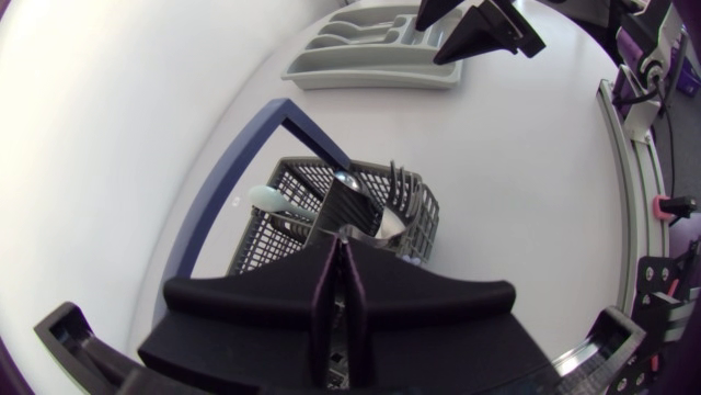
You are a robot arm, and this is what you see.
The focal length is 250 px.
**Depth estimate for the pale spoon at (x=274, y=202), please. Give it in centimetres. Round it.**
23 cm

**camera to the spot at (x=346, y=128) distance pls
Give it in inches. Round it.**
16 in

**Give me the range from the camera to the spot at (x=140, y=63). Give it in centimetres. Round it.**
42 cm

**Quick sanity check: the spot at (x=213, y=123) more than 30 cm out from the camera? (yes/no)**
yes

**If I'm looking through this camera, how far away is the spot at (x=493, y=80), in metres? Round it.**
0.33 m

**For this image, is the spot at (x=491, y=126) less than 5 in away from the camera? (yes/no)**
no

